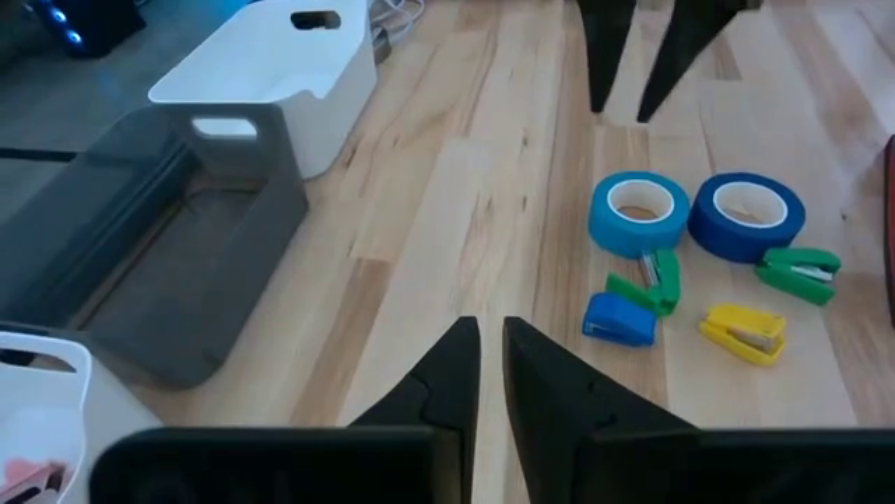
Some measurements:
> what is distance of the tape roll at <629, 235> to the camera
Roughly is fine. Tell me briefly.
Roughly 288 mm from the viewpoint.
> Tell me the width of the tape roll at <629, 235> in the real world. Roughly is fine. Answer in a sentence.
It's about 59 mm across.
> Estimate how far from the lens the green clip at <797, 270> is. Roughly is fine. Tell me briefly.
Around 266 mm.
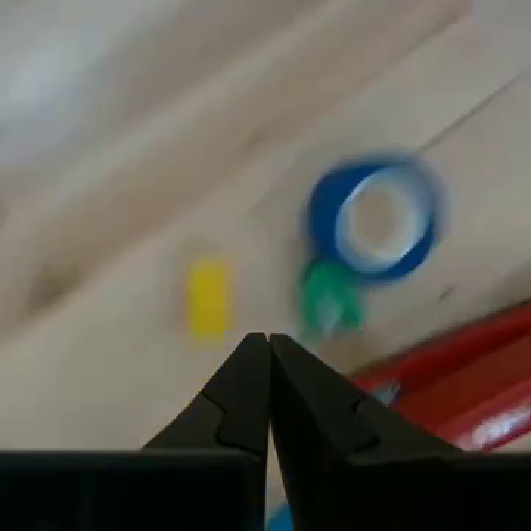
> what is distance of the tape roll at <375, 214> to the camera
Roughly is fine. Tell me briefly.
Roughly 234 mm from the viewpoint.
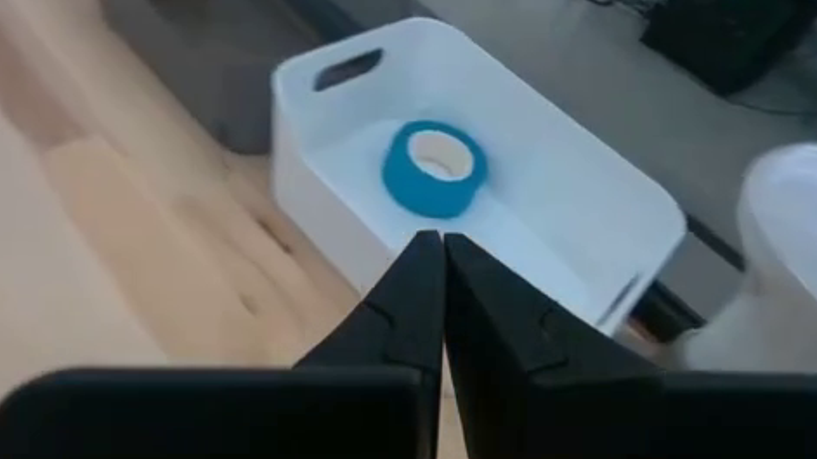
> what is distance of the blue tape roll at <436, 165> to the camera
Roughly is fine. Tell me briefly.
Roughly 353 mm from the viewpoint.
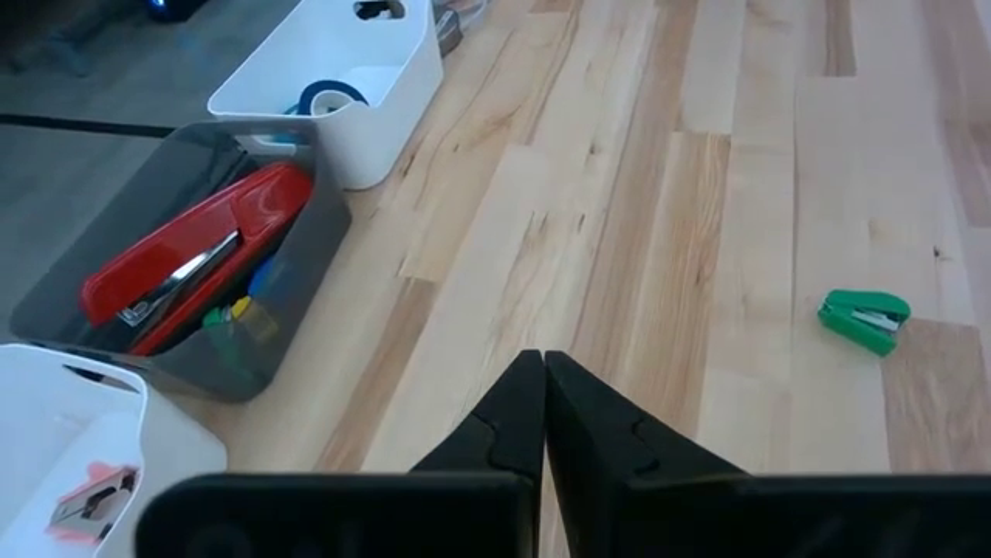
> what is distance of the grey bin at <219, 365> to the camera
Roughly is fine. Tell me briefly.
Roughly 286 mm from the viewpoint.
